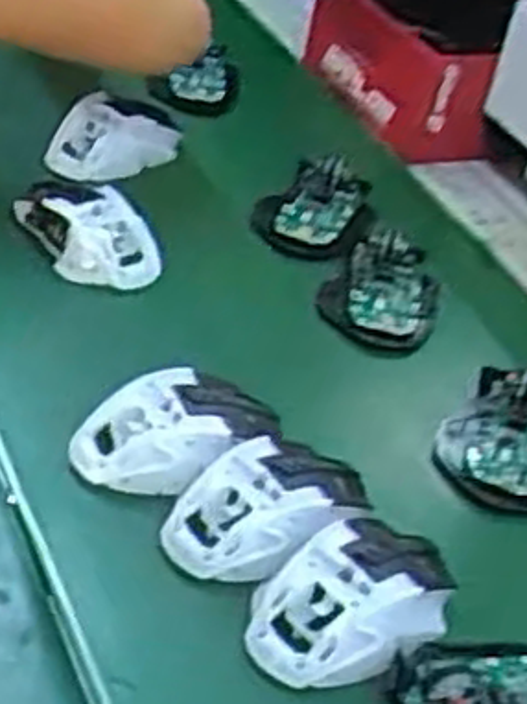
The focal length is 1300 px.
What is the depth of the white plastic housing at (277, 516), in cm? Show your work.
Edge pixels: (179, 570), (343, 462)
Real size ≈ 9.8 cm
Size in the image = √((343 − 179)² + (570 − 462)²) = 196 px
Depth = focal length × real size ÷ size in the image = 1300 × 9.8 ÷ 196 = 65.0 cm
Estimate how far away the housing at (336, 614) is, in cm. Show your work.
Edge pixels: (250, 598), (451, 598)
Real size ≈ 9.5 cm
Size in the image = 451 − 250 = 201 px
Depth = focal length × real size ÷ size in the image = 1300 × 9.5 ÷ 201 = 61.4 cm
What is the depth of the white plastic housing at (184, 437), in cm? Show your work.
Edge pixels: (84, 481), (236, 385)
Real size ≈ 9.6 cm
Size in the image = √((236 − 84)² + (481 − 385)²) = 180 px
Depth = focal length × real size ÷ size in the image = 1300 × 9.6 ÷ 180 = 69.3 cm
